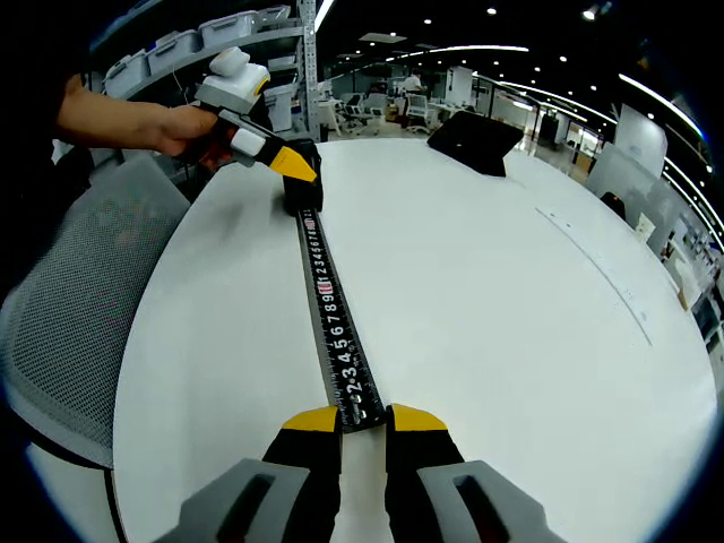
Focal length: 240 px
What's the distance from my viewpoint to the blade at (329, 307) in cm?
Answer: roughly 16.2 cm
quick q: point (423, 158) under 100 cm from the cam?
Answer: yes
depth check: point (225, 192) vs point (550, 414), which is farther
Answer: point (225, 192)
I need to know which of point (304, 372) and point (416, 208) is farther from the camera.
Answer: point (416, 208)
